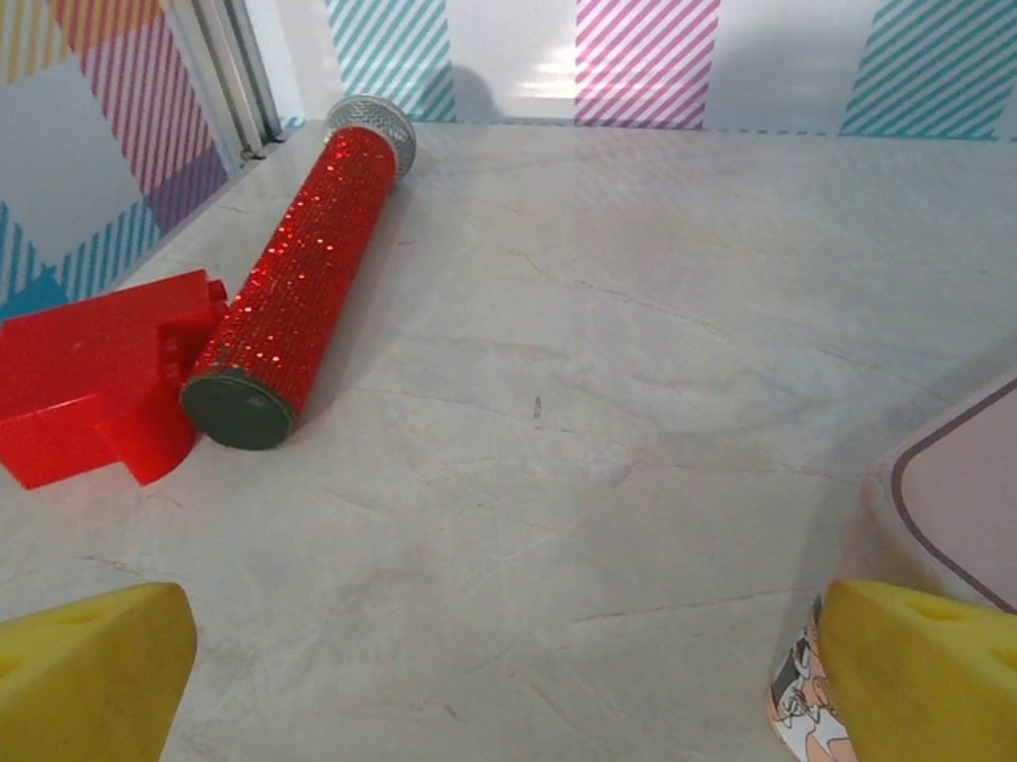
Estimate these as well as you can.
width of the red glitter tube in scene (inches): 1.4
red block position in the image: column 96, row 373
